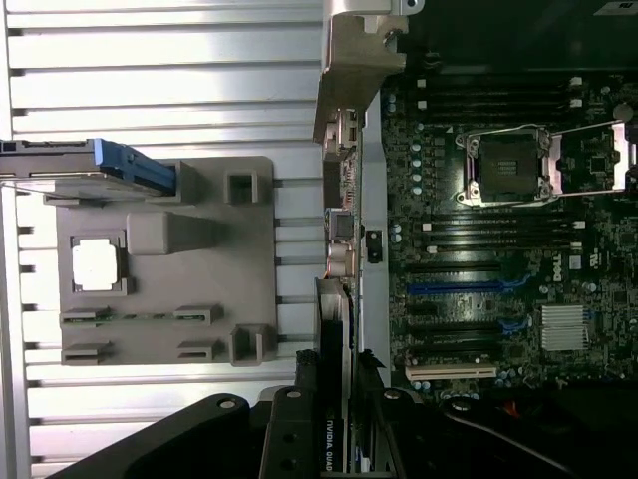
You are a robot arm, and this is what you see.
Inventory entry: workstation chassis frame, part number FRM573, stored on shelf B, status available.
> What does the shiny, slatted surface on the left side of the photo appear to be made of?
Silvery metal, likely aluminium
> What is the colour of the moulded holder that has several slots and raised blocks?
The moulded holder is grey.
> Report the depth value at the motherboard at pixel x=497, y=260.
38.5 centimeters
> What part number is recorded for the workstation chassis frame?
The recorded part number is FRM573.
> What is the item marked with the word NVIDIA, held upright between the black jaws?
A graphics card
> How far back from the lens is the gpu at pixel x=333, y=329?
14.4 centimeters
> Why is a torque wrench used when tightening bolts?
A torque wrench is used so that each bolt is tightened to a specified torque.
